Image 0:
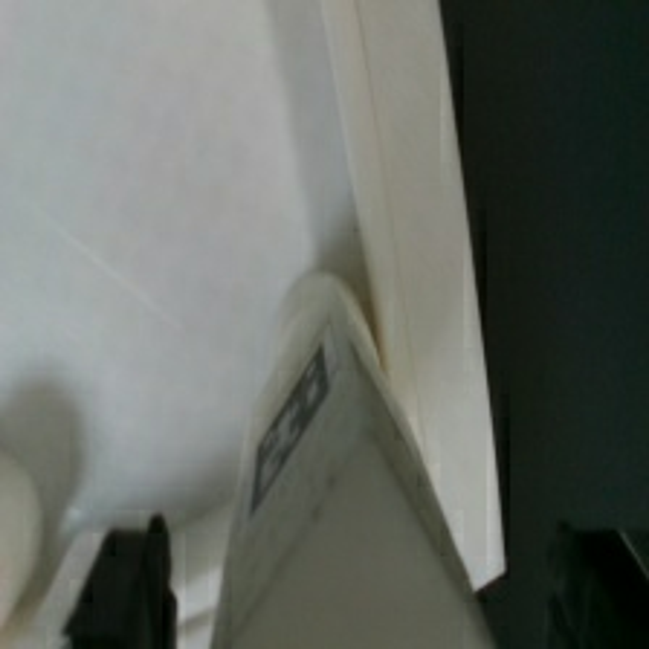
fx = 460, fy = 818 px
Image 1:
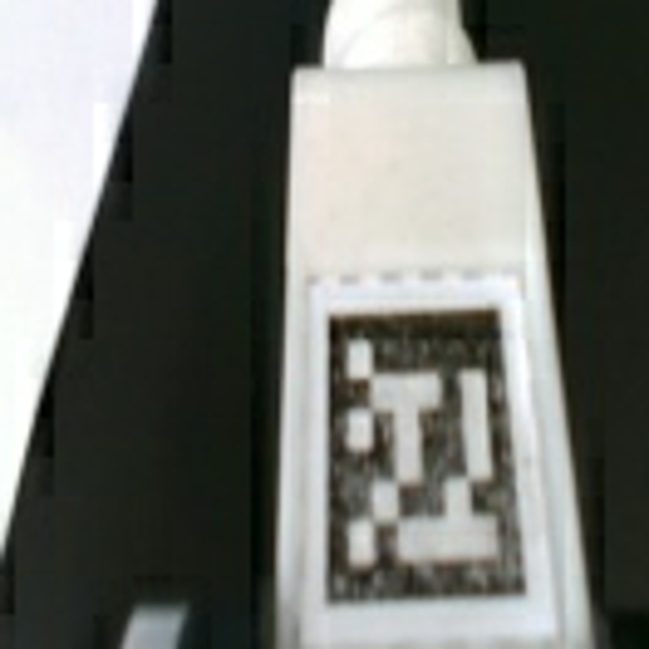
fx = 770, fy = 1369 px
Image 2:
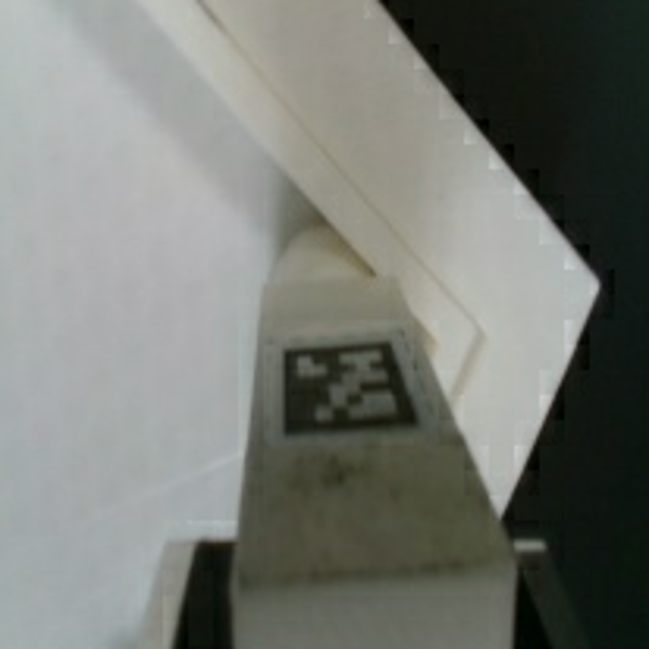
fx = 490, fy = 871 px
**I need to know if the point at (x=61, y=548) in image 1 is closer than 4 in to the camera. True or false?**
False.

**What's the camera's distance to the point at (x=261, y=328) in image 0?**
Estimated at 6.0 in.

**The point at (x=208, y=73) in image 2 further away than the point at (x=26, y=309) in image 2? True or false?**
False.

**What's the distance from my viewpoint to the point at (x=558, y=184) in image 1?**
Maybe 7.3 in.

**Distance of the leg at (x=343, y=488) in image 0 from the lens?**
Approximately 2.5 in.

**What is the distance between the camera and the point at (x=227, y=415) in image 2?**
I'd say 5.6 in.

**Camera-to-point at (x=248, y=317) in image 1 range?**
Estimated at 6.9 in.

